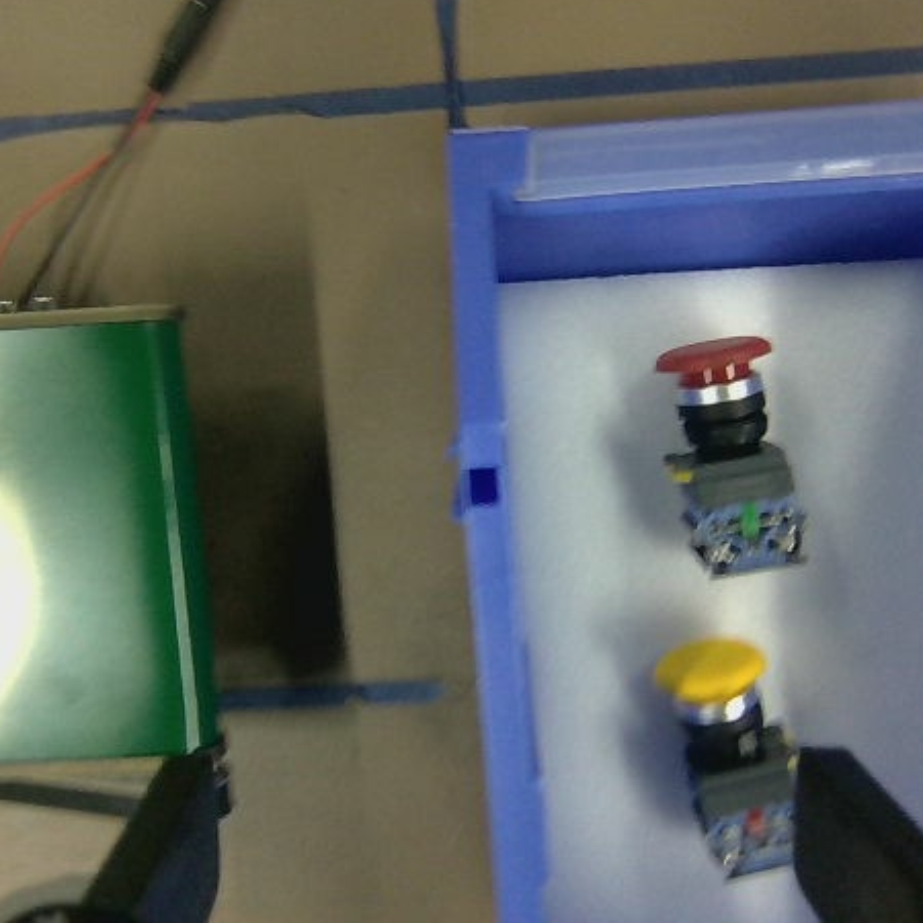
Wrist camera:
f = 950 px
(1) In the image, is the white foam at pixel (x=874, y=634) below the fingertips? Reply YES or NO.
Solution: NO
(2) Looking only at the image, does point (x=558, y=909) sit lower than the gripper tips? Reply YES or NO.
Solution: YES
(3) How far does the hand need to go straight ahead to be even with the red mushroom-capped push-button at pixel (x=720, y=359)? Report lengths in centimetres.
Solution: 16.1
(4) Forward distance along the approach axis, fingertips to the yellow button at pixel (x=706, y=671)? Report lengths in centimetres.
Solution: 16.6
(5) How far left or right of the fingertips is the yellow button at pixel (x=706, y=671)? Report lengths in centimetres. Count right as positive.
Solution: 8.3
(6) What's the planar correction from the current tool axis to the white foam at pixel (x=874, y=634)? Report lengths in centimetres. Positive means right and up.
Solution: [15.2, -3.9]
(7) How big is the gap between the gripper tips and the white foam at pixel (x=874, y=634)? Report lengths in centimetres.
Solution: 24.6
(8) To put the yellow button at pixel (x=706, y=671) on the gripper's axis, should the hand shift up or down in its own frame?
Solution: down
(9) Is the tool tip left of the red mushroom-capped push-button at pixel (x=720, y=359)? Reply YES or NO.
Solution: YES
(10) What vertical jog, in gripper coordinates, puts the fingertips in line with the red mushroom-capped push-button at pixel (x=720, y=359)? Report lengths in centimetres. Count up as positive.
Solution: 6.4
